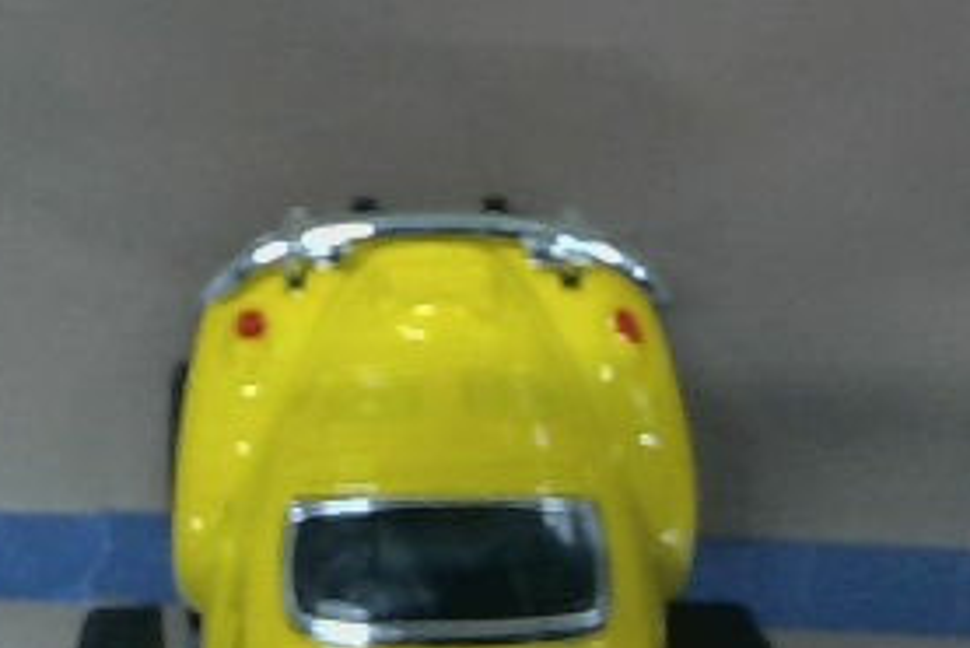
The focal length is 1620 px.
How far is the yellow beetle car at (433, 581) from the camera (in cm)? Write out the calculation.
Real span ≈ 4.3 cm
Edge pixels: (180, 581), (684, 581)
Span in the image = 684 - 180 = 504 px
Depth = focal length · real span / span in the image = 1620 · 4.3 / 504 = 13.8 cm
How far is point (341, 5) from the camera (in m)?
0.153
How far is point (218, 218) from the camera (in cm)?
15.8
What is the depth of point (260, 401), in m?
0.139
